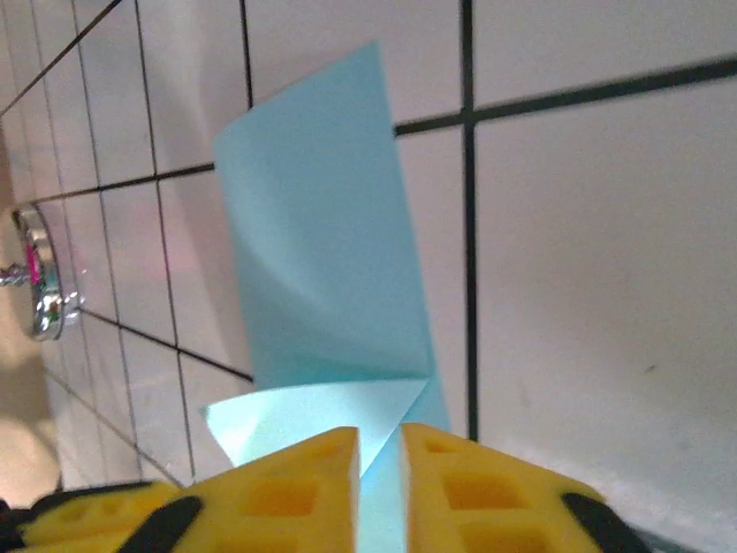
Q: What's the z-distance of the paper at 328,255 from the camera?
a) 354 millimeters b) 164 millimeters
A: b)
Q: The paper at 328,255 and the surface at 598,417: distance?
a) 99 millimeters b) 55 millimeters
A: a)
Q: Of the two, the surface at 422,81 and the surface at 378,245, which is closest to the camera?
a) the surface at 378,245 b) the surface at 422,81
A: b)
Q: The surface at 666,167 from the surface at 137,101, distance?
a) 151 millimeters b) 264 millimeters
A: b)
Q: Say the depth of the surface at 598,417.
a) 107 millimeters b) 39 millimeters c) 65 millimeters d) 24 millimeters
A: a)
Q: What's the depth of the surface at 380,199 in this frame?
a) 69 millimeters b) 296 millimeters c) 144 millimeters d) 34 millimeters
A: c)
